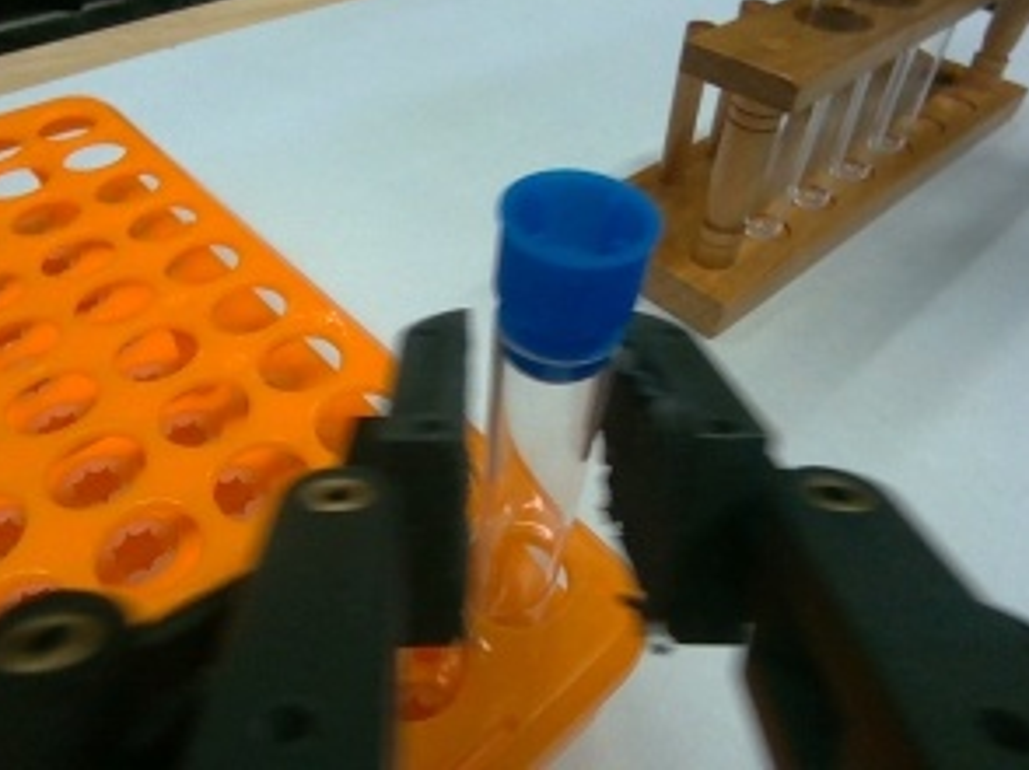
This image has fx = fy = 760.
(1) Is the blue cap at (x=579, y=222) small enough across to fit a 3.1 cm opening? Reply YES or NO.
Solution: YES
(2) What is the real-world size of the blue cap at (x=579, y=222) at its longest? Use centimeters.
Solution: 2.1
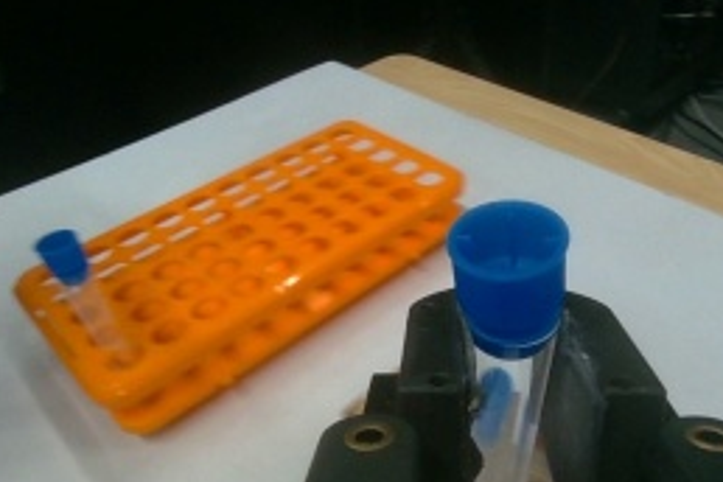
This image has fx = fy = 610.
(3) What is the real-world size of the orange rack at (x=236, y=264) at its longest? Use centimeters.
Solution: 23.8
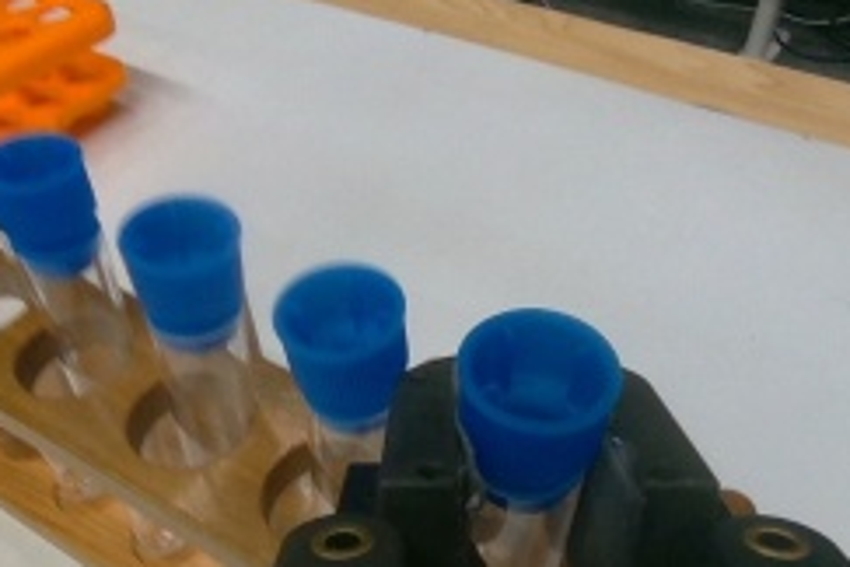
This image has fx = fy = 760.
(4) What is the real-world size of the blue screw cap at (x=180, y=232) at its longest? Use centimeters.
Solution: 2.1
